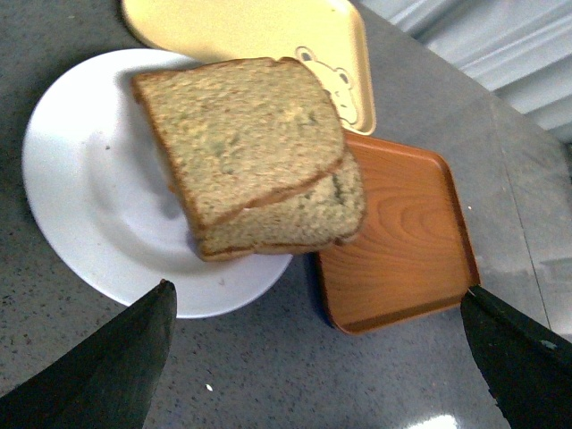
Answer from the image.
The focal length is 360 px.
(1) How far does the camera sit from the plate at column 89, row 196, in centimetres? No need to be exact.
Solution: 22 cm
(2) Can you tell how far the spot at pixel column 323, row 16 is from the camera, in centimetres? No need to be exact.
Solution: 47 cm
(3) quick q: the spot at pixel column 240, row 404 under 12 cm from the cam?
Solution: No
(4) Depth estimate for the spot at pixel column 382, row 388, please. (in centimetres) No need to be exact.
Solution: 34 cm
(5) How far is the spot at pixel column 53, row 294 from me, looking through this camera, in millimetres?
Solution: 207 mm
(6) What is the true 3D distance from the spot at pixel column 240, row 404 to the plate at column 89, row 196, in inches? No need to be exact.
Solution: 7 in
